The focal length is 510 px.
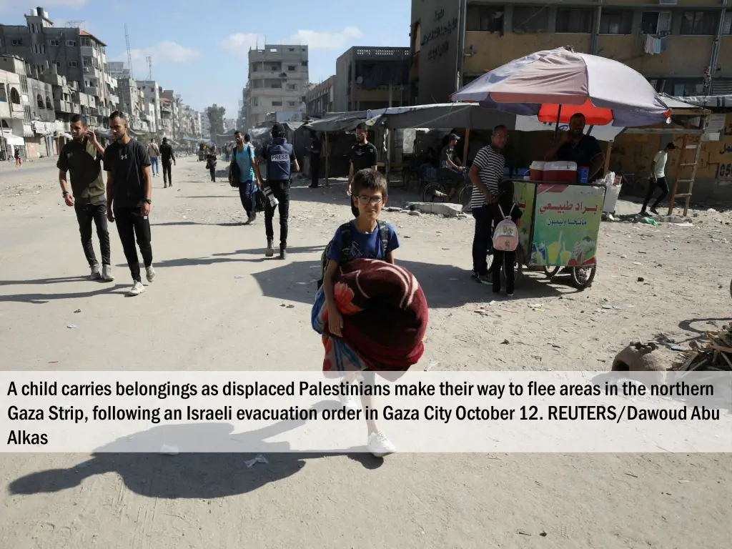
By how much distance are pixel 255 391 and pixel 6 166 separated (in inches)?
1705

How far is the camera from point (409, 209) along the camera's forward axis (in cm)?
1317

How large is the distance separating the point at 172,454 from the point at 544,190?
4.78 m

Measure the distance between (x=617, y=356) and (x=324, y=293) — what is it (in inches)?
104

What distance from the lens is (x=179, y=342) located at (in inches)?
174

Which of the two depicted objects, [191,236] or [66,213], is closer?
[191,236]

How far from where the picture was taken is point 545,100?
579 centimetres

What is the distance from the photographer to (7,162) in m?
45.2

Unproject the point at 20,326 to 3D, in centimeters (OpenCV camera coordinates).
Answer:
(-322, 48, 477)

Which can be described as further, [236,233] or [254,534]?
[236,233]

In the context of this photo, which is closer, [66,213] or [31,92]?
[66,213]

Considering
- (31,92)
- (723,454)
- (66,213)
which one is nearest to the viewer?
(723,454)

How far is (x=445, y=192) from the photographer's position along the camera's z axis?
15398mm

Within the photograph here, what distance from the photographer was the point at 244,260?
754 cm

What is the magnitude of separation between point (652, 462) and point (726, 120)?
17.7 meters

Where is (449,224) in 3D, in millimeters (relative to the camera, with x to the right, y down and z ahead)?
(1843, -1090, 11227)

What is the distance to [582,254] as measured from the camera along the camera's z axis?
609 cm

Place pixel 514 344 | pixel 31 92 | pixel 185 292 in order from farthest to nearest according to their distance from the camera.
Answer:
pixel 31 92 > pixel 185 292 > pixel 514 344

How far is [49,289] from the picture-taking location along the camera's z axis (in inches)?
232

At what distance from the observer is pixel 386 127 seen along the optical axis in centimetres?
1598

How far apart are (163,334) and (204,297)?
1.16 m

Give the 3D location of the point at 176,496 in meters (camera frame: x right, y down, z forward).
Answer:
(-0.94, 1.11, 2.56)

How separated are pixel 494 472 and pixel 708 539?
3.22ft
